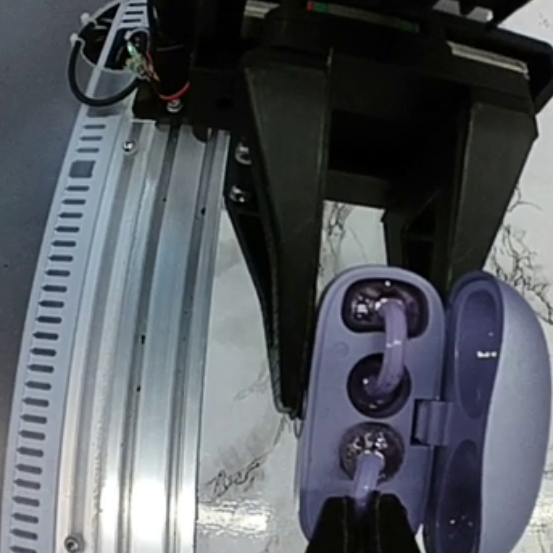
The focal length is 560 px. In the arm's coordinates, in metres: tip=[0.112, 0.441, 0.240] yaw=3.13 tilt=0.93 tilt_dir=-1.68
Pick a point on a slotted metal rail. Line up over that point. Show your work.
Slotted metal rail: at (99, 389)
Where the gripper would land: (312, 506)
Error right in the picture ≈ -0.133 m
Error up in the picture ≈ 0.063 m
Picture right, in the arm's axes = (cos(yaw), sin(yaw)) = (cos(3.13), sin(3.13)) = (-1.000, 0.012)
Picture up, in the arm's axes = (-sin(yaw), cos(yaw)) = (-0.012, -1.000)
Move = error right × picture right + error up × picture up = -0.133 × (-1.000, 0.012) + 0.063 × (-0.012, -1.000) = (0.132, -0.065) m
New position = tip + move = (0.112, 0.441) + (0.132, -0.065) = (0.244, 0.376) m
Distance to move = √(0.132² + (-0.065)²) = 0.147 m
Already lined up (within 0.02 m)? 0.147 ≥ 0.02, so no
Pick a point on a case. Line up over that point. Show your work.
Case: at (411, 411)
Where the gripper would land: (312, 506)
Error right in the picture ≈ 0.011 m
Error up in the picture ≈ 0.022 m
Picture right, in the arm's axes = (cos(yaw), sin(yaw)) = (cos(3.13), sin(3.13)) = (-1.000, 0.012)
Picture up, in the arm's axes = (-sin(yaw), cos(yaw)) = (-0.012, -1.000)
Move = error right × picture right + error up × picture up = 0.011 × (-1.000, 0.012) + 0.022 × (-0.012, -1.000) = (-0.011, -0.022) m
New position = tip + move = (0.112, 0.441) + (-0.011, -0.022) = (0.101, 0.419) m
Distance to move = √((-0.011)² + (-0.022)²) = 0.025 m
Already lined up (within 0.02 m)? 0.025 ≥ 0.02, so no
